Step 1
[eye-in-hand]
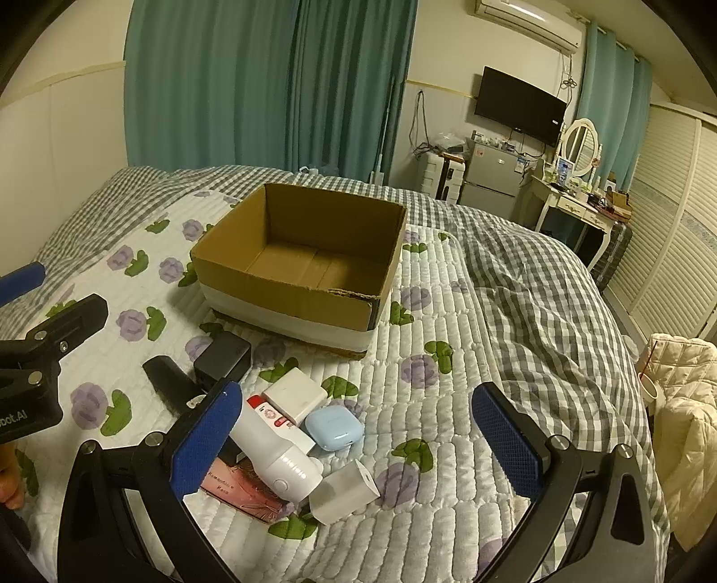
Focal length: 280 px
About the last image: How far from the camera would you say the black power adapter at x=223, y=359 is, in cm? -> 26.2
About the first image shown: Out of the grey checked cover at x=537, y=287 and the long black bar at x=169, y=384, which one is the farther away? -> grey checked cover
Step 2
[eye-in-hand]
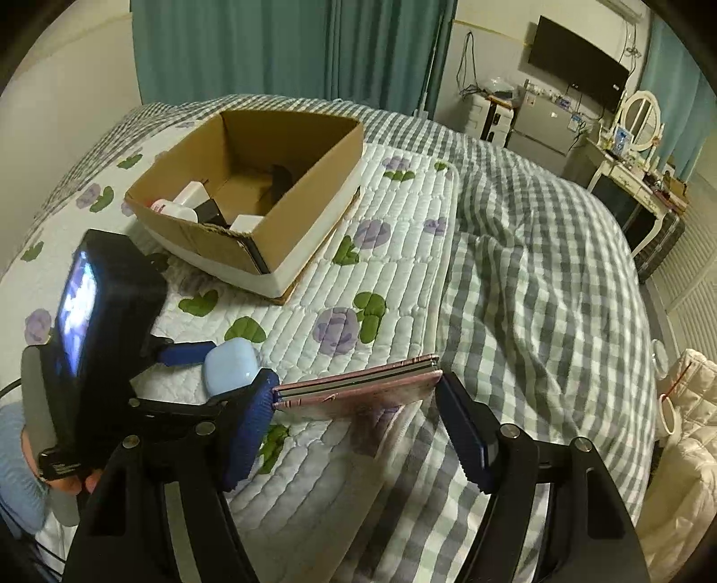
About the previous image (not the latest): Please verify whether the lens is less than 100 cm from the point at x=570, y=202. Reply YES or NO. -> NO
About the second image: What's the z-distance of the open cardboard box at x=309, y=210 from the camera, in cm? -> 22.7
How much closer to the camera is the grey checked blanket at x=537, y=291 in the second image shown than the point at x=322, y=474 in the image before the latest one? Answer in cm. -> 4.4
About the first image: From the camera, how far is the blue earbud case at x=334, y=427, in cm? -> 24.4
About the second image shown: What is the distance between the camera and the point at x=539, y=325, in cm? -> 16.4
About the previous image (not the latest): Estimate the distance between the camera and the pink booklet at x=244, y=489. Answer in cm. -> 17.5
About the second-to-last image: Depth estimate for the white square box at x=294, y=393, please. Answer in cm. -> 26.3
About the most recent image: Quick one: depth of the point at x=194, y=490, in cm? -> 4.4
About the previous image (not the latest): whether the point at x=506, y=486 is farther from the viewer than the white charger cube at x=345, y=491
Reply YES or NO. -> NO
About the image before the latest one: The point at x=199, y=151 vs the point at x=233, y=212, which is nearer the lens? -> point at x=233, y=212
